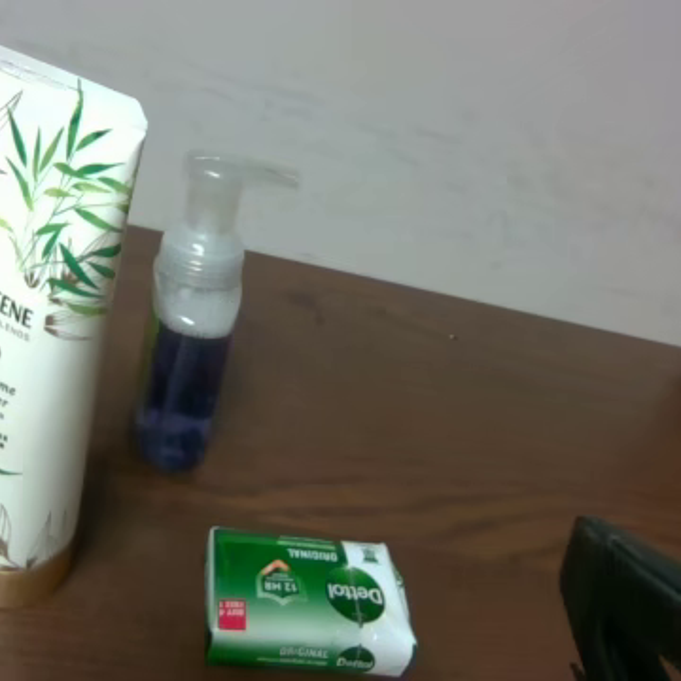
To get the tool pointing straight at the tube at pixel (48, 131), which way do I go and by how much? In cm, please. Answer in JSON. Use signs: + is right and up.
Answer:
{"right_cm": -6, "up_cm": 5}
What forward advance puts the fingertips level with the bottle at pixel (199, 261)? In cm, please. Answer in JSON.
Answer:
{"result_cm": 21}
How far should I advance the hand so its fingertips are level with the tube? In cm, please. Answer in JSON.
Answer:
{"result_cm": 10}
